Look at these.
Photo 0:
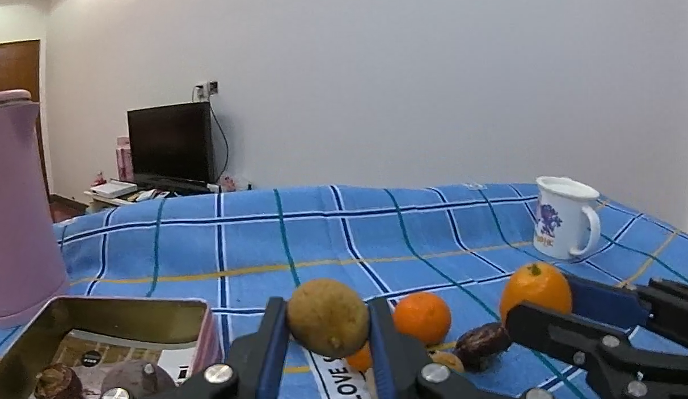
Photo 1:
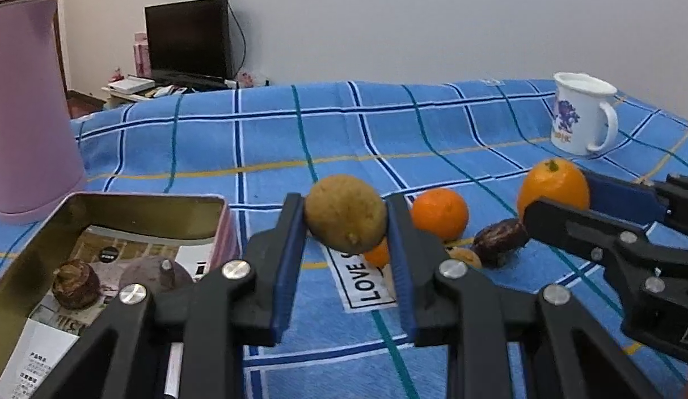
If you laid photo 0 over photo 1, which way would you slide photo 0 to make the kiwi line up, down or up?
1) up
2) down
1
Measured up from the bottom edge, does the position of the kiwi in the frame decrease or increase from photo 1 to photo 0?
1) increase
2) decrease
2
